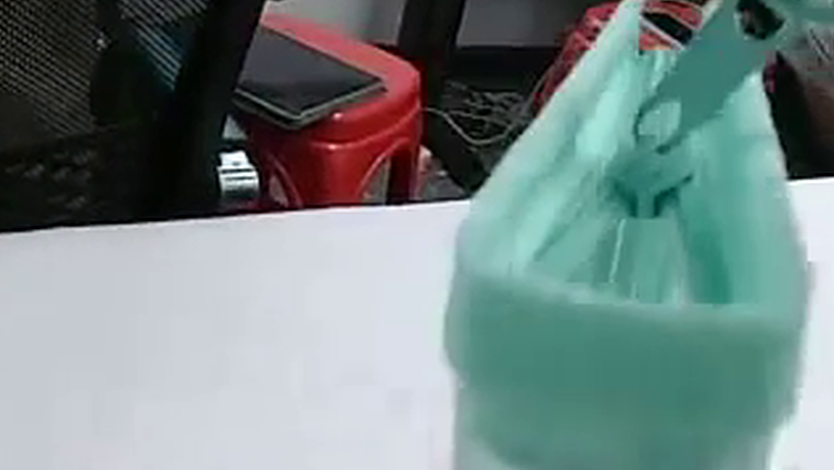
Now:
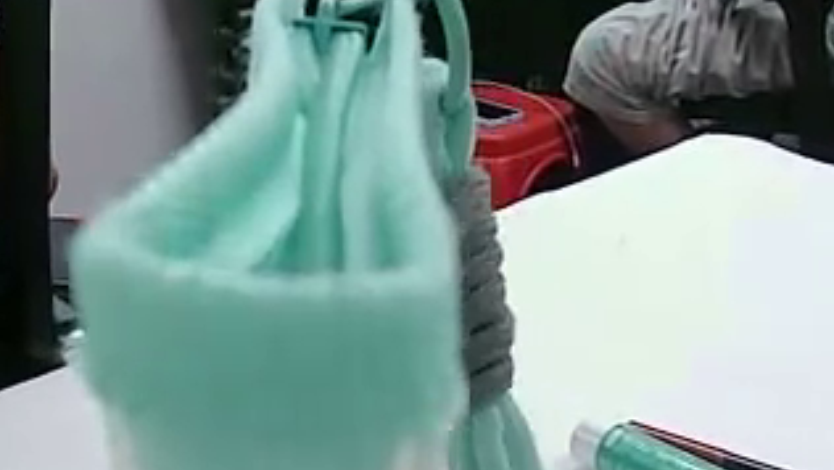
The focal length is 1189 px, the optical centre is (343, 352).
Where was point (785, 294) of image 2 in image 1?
out of view
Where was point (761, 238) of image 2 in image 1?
out of view
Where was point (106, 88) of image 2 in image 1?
out of view
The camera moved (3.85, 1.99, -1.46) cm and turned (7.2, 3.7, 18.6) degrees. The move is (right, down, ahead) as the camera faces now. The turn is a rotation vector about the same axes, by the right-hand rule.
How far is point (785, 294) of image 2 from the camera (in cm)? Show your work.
In image 1: out of view, so can't triangulate
Depth ≈ 53.3 cm
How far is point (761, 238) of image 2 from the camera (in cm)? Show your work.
In image 1: out of view, so can't triangulate
Depth ≈ 58.4 cm
